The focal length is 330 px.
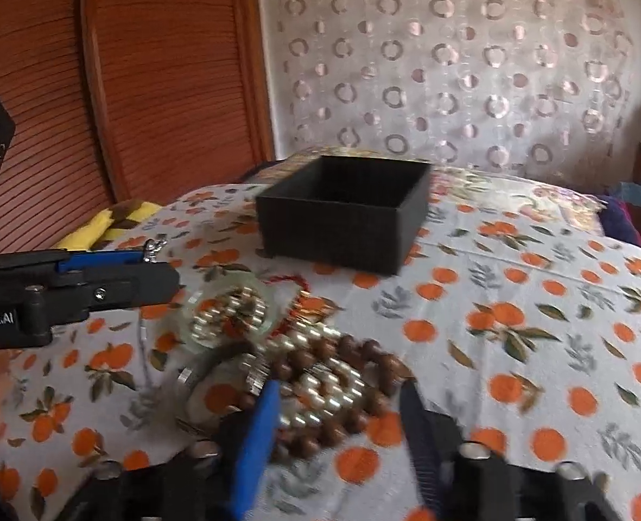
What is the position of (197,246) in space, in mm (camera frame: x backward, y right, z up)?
(-341, -130, 18)

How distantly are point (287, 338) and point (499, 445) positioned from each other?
5.05 inches

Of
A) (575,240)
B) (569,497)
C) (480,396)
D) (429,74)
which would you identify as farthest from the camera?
(429,74)

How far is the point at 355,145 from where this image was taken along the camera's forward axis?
2.197m

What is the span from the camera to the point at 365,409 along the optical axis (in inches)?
6.01

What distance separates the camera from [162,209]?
1.525ft

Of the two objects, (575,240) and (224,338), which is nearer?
(224,338)

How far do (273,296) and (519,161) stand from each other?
6.790ft

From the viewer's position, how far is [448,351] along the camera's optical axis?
185 mm

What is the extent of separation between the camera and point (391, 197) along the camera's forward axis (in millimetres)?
344

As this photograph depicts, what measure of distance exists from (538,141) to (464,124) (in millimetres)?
475

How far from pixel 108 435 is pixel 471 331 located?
24.0 cm

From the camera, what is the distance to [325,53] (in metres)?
1.926

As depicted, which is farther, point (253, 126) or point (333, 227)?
point (253, 126)

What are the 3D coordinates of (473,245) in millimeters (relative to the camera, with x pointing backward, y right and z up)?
(-284, 139, 17)

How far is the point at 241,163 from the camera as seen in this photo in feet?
4.451

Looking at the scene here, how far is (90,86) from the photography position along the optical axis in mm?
668

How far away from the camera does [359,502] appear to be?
0.117 meters

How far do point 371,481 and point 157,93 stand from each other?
1.147 metres

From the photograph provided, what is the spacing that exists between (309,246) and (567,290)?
218mm

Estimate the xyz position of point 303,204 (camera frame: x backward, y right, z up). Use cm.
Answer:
(-25.5, -1.3, 4.3)

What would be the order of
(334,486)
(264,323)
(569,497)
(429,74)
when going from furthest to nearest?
(429,74)
(264,323)
(334,486)
(569,497)

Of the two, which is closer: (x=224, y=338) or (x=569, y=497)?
(x=569, y=497)
